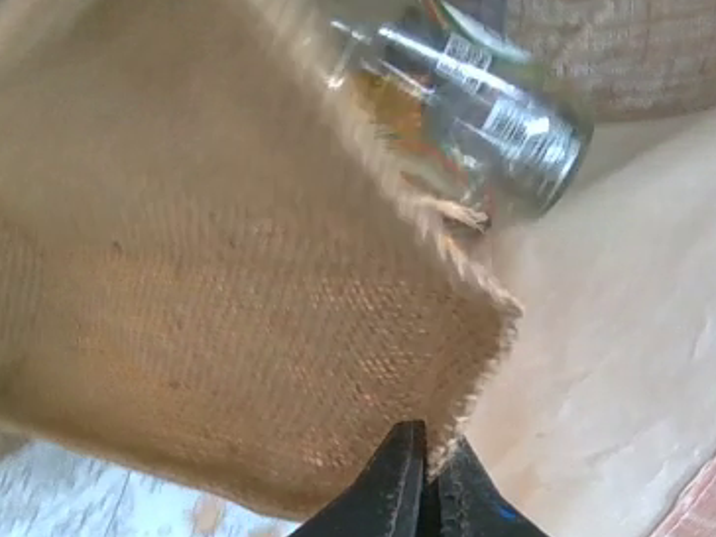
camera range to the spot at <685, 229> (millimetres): 317
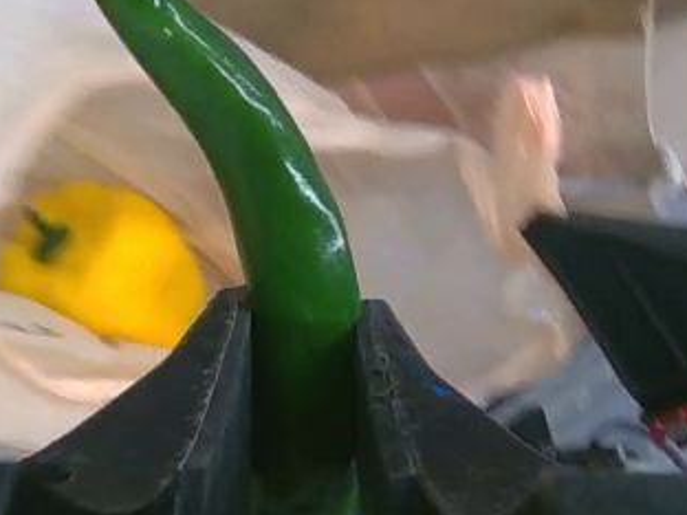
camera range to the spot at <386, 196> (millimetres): 433
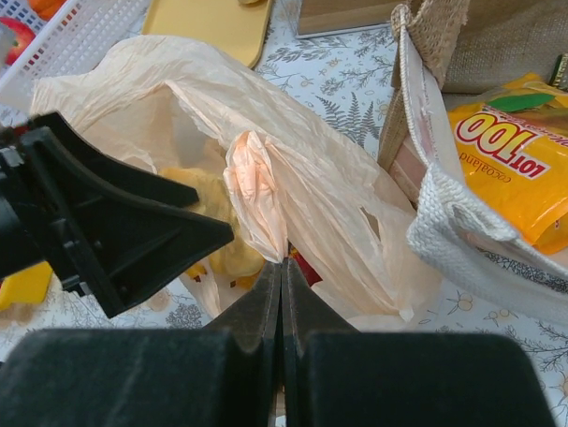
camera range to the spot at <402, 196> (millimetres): 278
